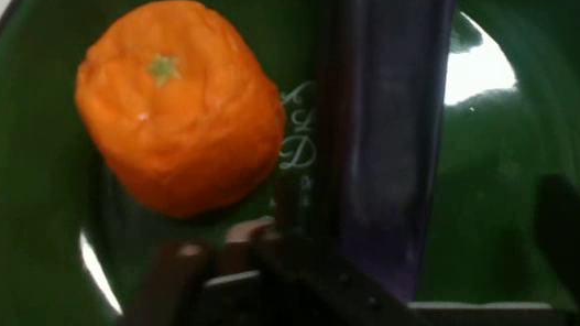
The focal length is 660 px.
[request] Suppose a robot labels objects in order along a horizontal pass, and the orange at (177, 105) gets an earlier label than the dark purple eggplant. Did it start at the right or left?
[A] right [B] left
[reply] B
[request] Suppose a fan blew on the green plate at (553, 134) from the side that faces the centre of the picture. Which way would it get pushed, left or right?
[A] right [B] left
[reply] A
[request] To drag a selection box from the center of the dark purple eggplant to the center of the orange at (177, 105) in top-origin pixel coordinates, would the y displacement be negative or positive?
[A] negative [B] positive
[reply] B
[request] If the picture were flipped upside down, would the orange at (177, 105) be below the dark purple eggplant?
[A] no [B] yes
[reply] A
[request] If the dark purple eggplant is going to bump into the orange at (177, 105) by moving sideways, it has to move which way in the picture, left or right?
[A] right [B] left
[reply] B
